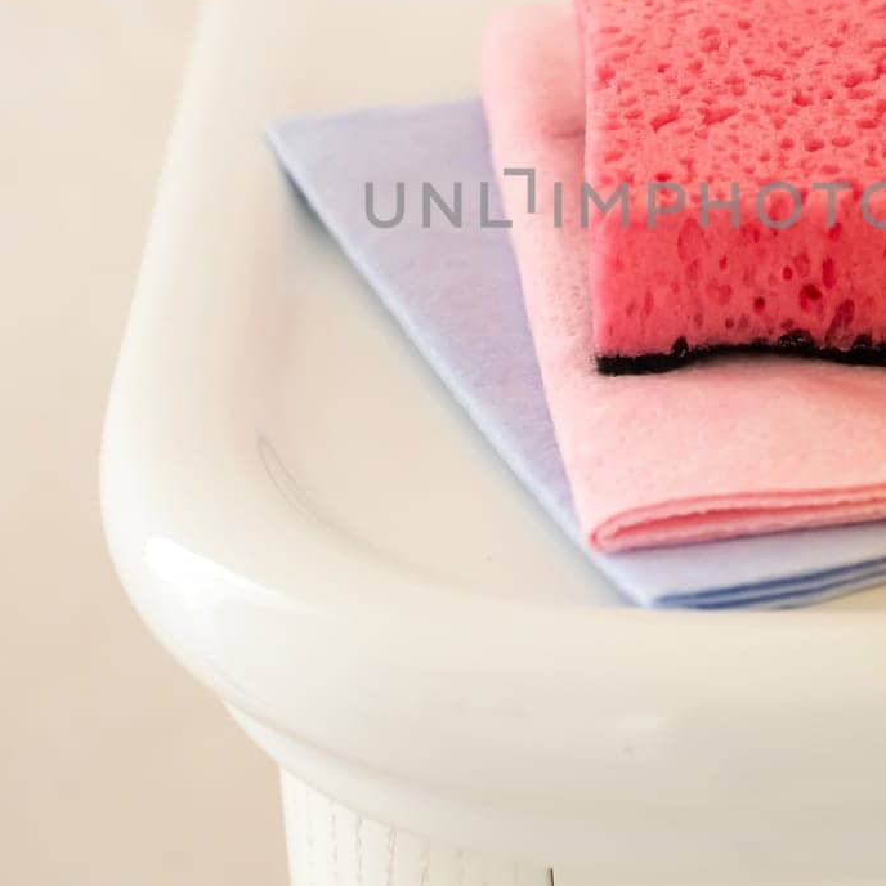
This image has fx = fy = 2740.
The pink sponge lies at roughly 0.584 m from the camera.
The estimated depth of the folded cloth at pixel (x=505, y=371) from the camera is 0.596 m.
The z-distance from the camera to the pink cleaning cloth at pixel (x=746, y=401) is 0.571 m.
